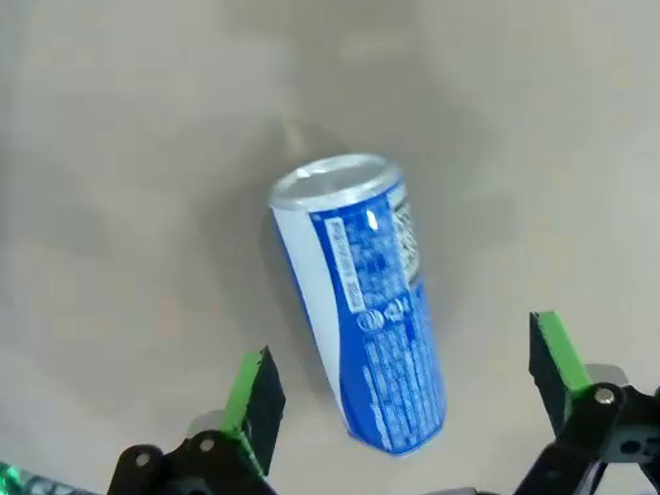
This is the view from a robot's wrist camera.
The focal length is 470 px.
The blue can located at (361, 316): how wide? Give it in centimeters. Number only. 4.9
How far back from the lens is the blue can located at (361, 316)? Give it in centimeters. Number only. 17.5
